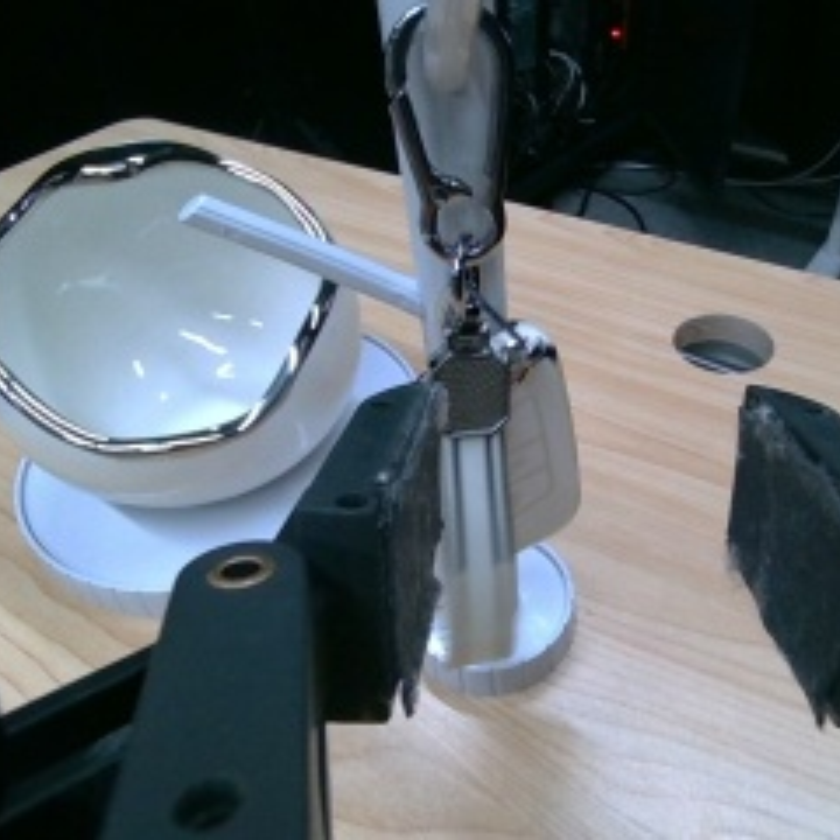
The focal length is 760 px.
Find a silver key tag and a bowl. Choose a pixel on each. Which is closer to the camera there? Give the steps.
Silver key tag: pixel (540, 428), depth ≈ 17.9 cm
Bowl: pixel (159, 344), depth ≈ 31.3 cm
Depths: 17.9 < 31.3
Closer: silver key tag
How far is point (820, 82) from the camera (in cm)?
179.3
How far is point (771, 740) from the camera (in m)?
0.233
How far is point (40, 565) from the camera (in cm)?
29.3
